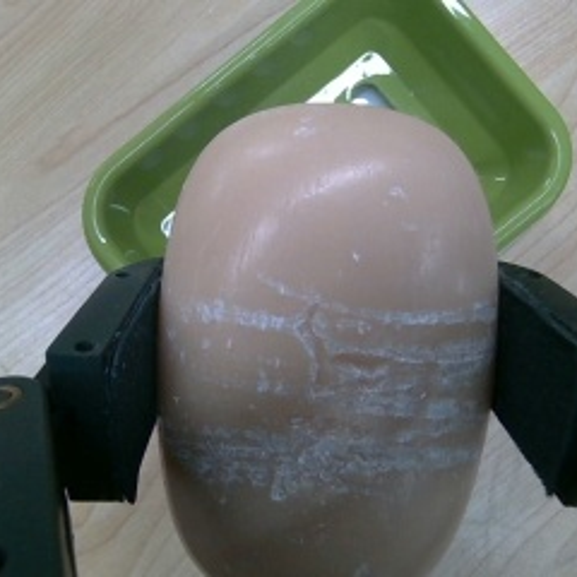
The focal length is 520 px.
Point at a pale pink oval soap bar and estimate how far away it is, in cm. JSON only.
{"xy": [328, 289], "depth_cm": 6.8}
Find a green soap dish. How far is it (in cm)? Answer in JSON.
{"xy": [402, 54], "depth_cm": 17.6}
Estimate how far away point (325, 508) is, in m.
0.07
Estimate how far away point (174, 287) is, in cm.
7.7
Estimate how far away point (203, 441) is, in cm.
7.4
